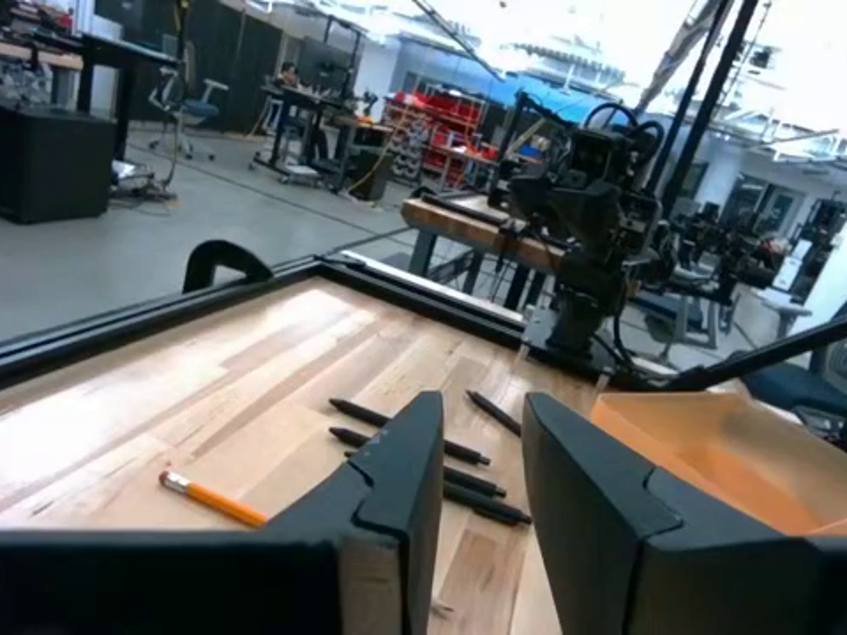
(1) To keep the pencil @ (175, 482) in view, which half of the photo should you cover, the left or right?
Solution: Right
(2) Seen by the camera, which item is not farther right, the pencil @ (175, 482) or the pen @ (457, 450)?
Solution: The pencil
